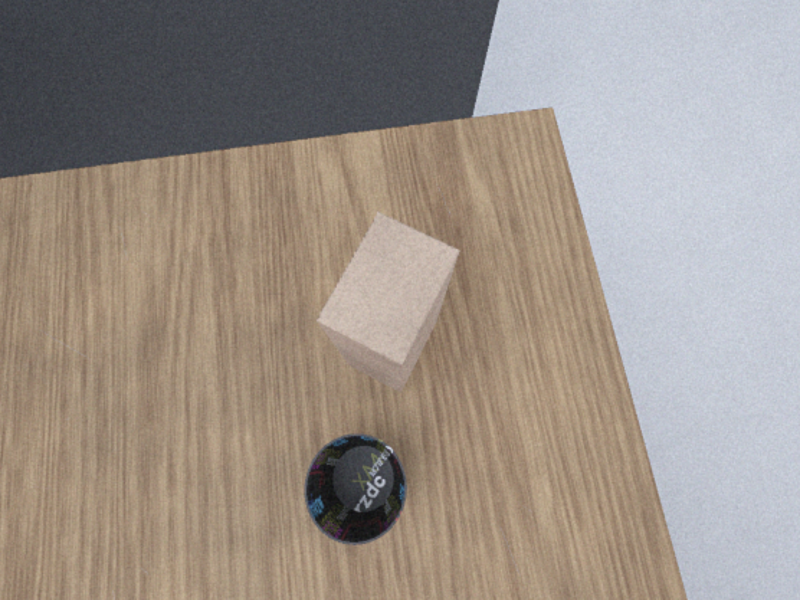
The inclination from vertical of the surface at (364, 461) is 90 deg.
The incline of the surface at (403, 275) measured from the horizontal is 0 deg.
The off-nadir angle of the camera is 14 deg.
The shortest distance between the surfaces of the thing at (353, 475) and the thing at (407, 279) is 1.4 inches.
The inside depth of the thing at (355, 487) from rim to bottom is 2.8 inches.
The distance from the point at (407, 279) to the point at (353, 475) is 8.0 inches.
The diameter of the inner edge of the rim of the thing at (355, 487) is 2.3 inches.
